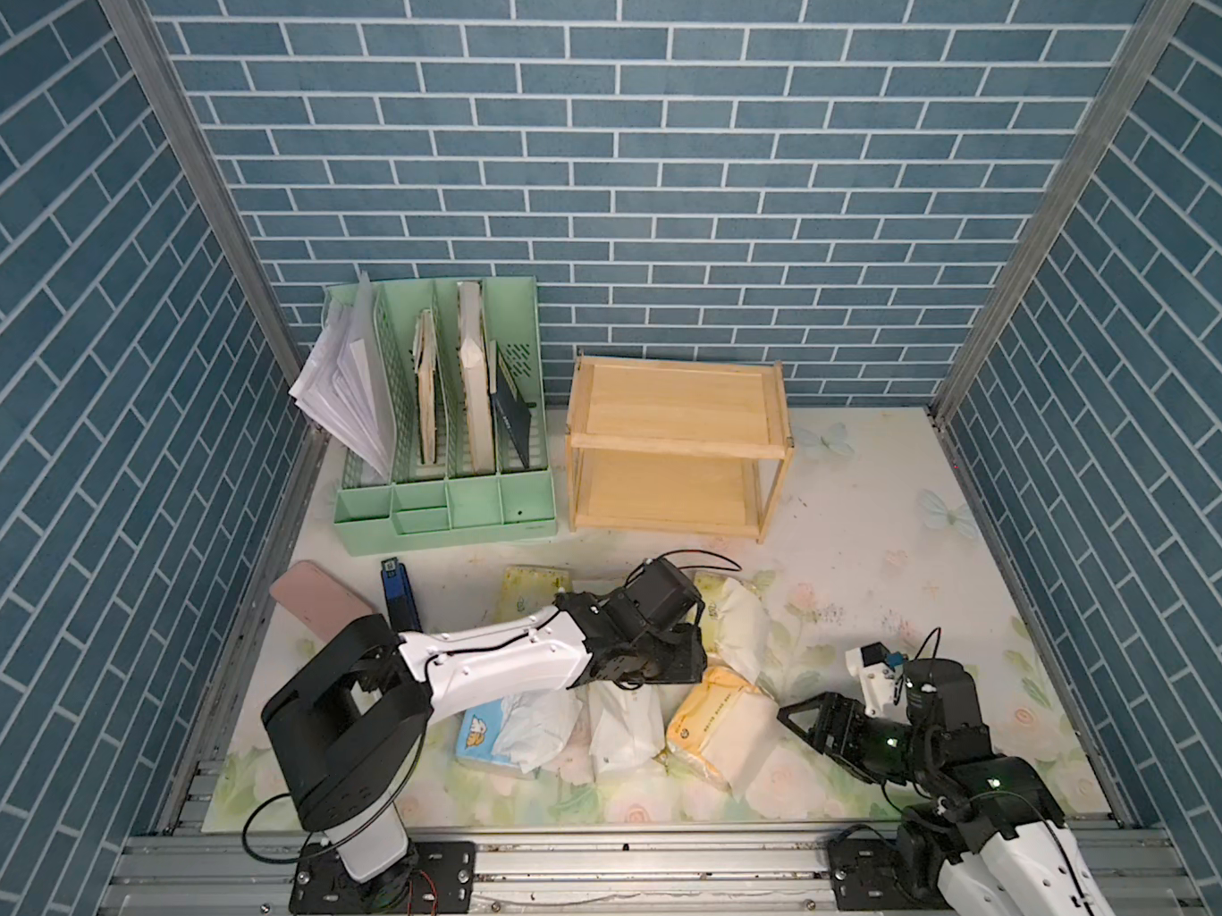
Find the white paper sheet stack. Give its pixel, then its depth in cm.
(348, 382), 90.3 cm
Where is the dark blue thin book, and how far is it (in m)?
(514, 415), 1.044 m
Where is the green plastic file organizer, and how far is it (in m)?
(472, 444), 1.060 m
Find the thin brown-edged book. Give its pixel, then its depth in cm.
(426, 338), 103.1 cm
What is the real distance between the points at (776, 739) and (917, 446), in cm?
63.4
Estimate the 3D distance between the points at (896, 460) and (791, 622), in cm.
41.0
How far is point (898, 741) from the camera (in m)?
0.693
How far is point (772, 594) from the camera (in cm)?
99.5
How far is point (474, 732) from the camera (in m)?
0.814
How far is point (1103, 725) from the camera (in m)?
0.889
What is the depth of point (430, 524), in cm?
102.8
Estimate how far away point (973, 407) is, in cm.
120.0
